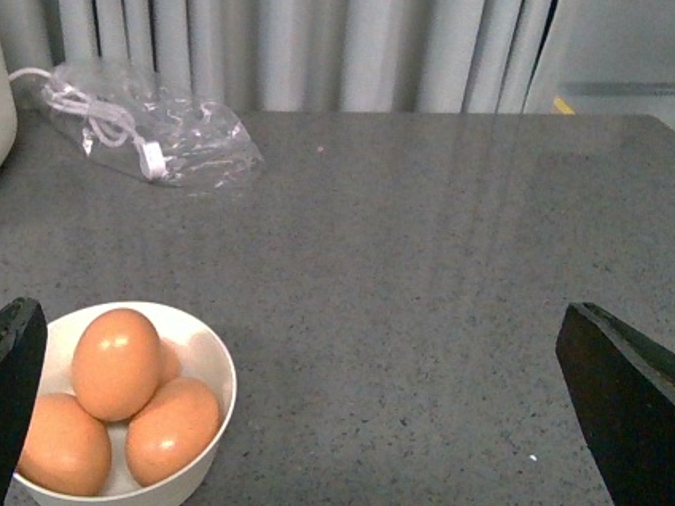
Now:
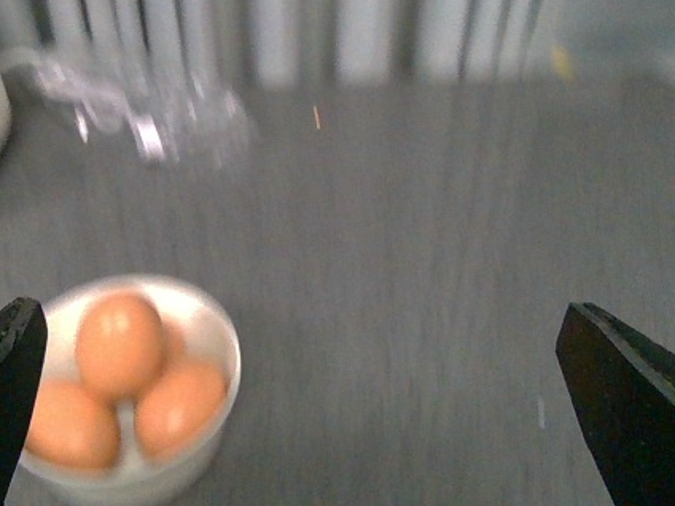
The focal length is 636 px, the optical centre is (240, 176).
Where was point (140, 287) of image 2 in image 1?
[139, 305]
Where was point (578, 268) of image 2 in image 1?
hidden
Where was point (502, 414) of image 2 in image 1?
[494, 453]
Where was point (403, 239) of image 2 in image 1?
[401, 272]
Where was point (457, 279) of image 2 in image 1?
[453, 315]
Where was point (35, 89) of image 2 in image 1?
[42, 103]
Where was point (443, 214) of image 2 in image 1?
[441, 249]
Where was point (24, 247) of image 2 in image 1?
[23, 259]
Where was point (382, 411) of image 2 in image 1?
[374, 444]
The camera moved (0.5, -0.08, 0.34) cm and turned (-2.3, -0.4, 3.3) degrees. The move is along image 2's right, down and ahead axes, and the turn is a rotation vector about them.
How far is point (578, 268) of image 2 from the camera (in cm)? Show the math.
In image 1: hidden, so can't triangulate
Depth by eye ≈ 38.1 cm
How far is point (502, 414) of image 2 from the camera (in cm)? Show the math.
In image 1: (494, 453)
Lens distortion: small
Corrected for the turn = (494, 453) rotated by (2.3, 0.4, -3.3) degrees = (510, 409)
Parallax in x = 510 - 502 = 8 px, too small to triangulate
Depth by eye ≈ 30.6 cm
